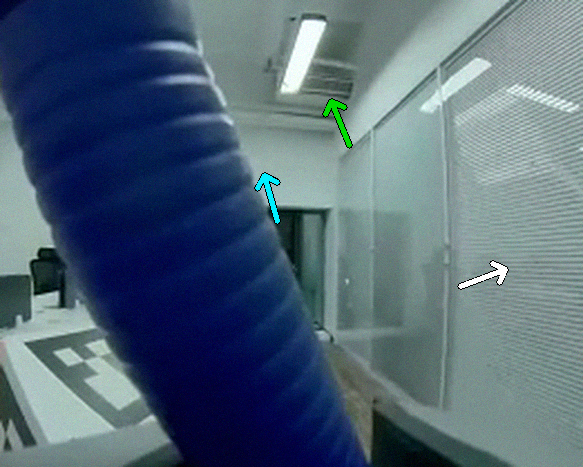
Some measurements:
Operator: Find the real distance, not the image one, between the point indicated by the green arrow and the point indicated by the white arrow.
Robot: Between the point indicated by the green arrow and the point indicated by the white arrow, the distance is 362 cm.
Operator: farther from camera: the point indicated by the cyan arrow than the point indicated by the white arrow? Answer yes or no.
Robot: Yes.
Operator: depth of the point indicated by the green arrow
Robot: From the lens, the point indicated by the green arrow is about 449 cm away.
